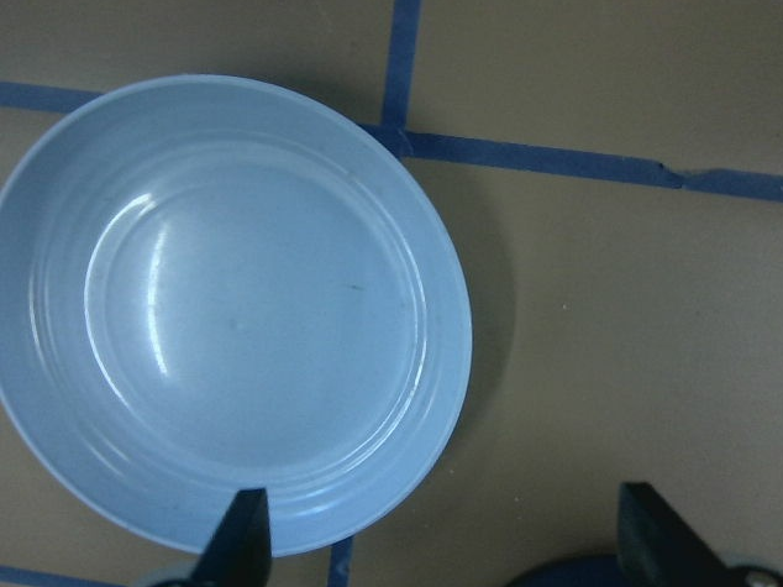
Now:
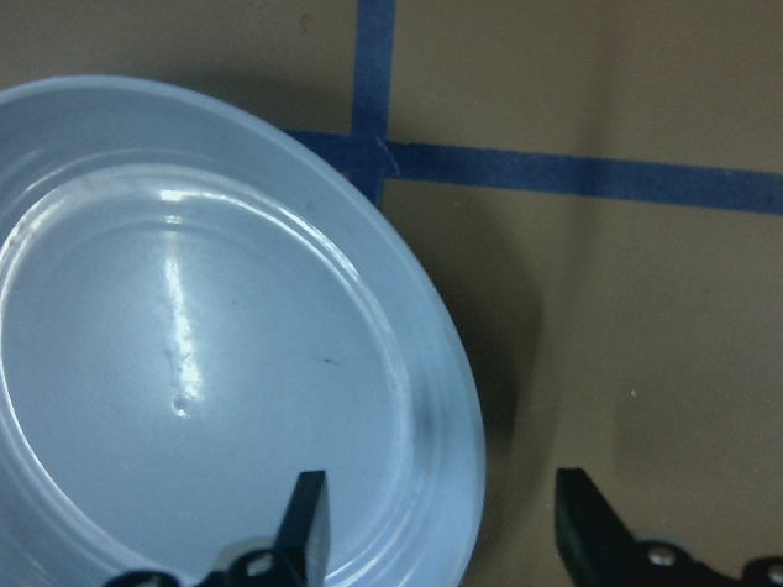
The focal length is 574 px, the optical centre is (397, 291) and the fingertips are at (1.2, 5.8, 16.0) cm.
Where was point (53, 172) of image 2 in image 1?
[156, 144]
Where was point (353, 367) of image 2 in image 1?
[373, 292]
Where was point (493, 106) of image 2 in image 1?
[478, 110]
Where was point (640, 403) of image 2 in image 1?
[569, 314]
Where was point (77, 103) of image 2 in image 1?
[192, 95]
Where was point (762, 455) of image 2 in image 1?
[646, 348]
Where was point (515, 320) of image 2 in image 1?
[487, 258]
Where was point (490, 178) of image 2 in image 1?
[475, 158]
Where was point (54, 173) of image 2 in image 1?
[157, 145]
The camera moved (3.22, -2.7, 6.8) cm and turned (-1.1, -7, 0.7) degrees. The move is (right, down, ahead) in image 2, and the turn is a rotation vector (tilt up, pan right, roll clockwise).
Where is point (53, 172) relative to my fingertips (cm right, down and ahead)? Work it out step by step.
Match in image 1: (156, 144)
Lens distortion: small
Corrected for the turn = (156, 144) rotated by (1.1, 7, -0.7) degrees = (232, 141)
Disparity in x = 232 − 53 = 179 px
Pixels from centre = 232 − 397 = -165 px
Depth = (focal length × move right − pixels from centre × move ahead) / disparity = (574 × 3.22 − (-165) × 6.8) / 179 = (1848.28 − (-1122)) / 179 = 2970.28 / 179 = 16.6 cm
Right of the camera = (x − centre x) × depth / focal length = (53 − 397) × 16.6 / 574 = -9.9 cm
Down from the camera = (y − centre y) × depth / focal length = (172 − 291) × 16.6 / 574 = -3.4 cm
Offset = (right, down, depth) − fingertips = (-9.9, -3.4, 16.6) − (1.2, 5.8, 16.0) = (-11.1, -9.2, 0.6) cm
Between the fingers? no
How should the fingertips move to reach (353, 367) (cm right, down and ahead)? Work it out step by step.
Match in image 1: (373, 292)
Lens distortion: small
Corrected for the turn = (373, 292) rotated by (1.1, 7, -0.7) degrees = (443, 281)
Disparity in x = 443 − 353 = 90 px
Pixels from centre = 443 − 397 = 46 px
Depth = (focal length × move right − pixels from centre × move ahead) / disparity = (574 × 3.22 − 46 × 6.8) / 90 = (1848.28 − 312.8) / 90 = 1535.48 / 90 = 17.1 cm
Right of the camera = (x − centre x) × depth / focal length = (353 − 397) × 17.1 / 574 = -1.3 cm
Down from the camera = (y − centre y) × depth / focal length = (367 − 291) × 17.1 / 574 = 2.3 cm
Offset = (right, down, depth) − fingertips = (-1.3, 2.3, 17.1) − (1.2, 5.8, 16.0) = (-2.5, -3.5, 1.1) cm
Between the fingers? no
